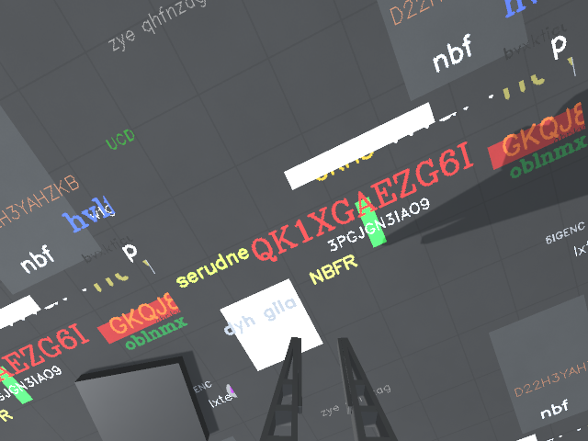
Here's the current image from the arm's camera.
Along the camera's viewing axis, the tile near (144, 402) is eight inches out.
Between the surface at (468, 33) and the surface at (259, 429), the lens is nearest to the surface at (468, 33).
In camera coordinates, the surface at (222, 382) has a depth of eight inches.
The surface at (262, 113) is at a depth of six inches.
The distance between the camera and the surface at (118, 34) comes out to six inches.
